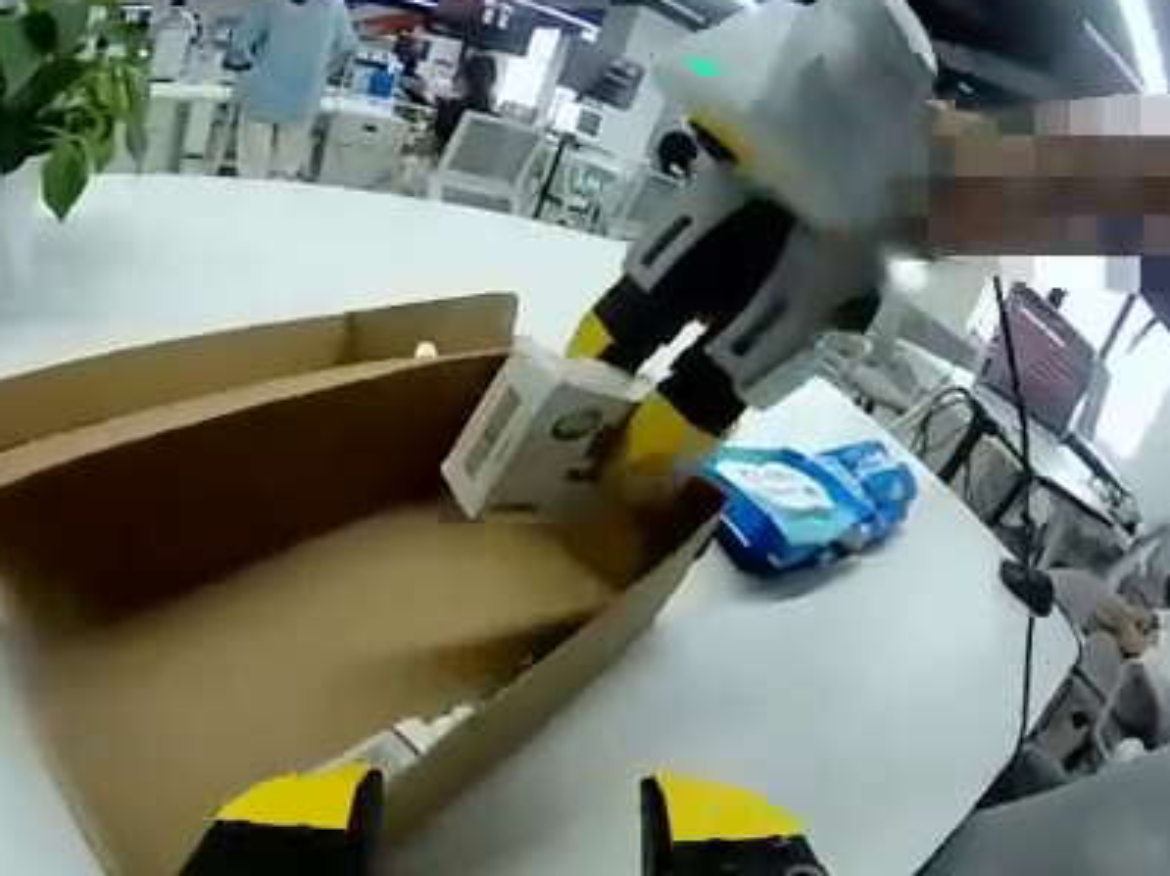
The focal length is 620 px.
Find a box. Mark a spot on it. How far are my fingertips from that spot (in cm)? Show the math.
Where the fingertips would meet: at (500, 728), depth ≈ 12.4 cm
Box: at (554, 413), depth ≈ 20.9 cm
Forward = object depth - fingertip depth = 20.9 - 12.4 = 8.5 cm
Right of the fingertips ≈ 1.6 cm
Down from the fingertips ≈ -7.6 cm
Distance = √(forward² + right² + down²) = √(8.5² + 1.6² + (-7.6)²) = 11.5 cm
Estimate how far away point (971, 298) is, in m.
3.307
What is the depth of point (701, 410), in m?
0.204
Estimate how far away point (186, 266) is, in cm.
54.4
